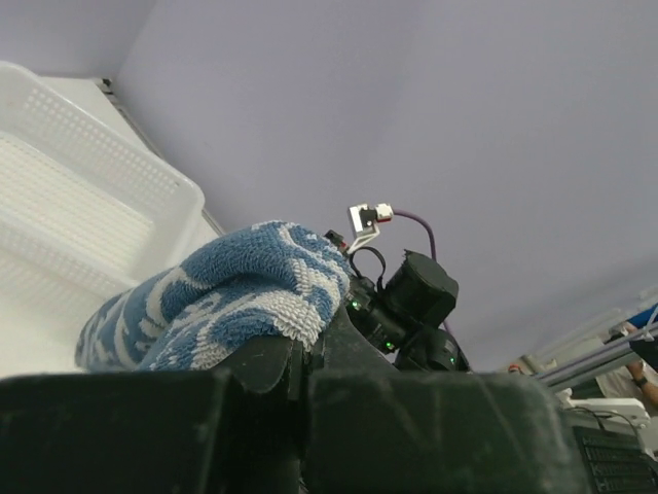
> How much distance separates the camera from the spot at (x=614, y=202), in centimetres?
About 62.9 cm
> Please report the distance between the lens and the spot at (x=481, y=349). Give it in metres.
About 0.792 m
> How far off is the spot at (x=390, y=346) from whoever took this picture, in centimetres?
About 45.5 cm
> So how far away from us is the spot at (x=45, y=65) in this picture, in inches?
About 28.5 in
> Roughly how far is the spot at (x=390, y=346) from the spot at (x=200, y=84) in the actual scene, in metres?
About 0.645 m
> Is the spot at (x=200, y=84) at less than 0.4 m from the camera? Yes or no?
No
